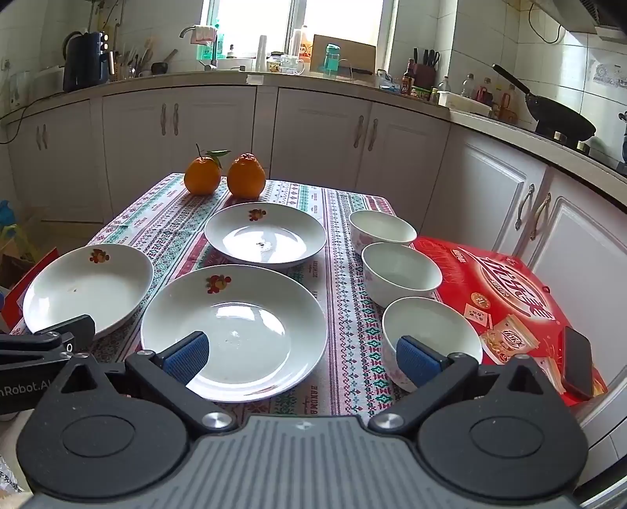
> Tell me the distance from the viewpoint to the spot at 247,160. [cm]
54 centimetres
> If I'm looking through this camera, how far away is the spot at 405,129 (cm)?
109 centimetres
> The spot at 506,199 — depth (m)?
0.73 metres
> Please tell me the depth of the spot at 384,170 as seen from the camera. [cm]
121 centimetres
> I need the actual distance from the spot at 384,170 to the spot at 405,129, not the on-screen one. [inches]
8 inches
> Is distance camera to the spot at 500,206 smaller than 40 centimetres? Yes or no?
no
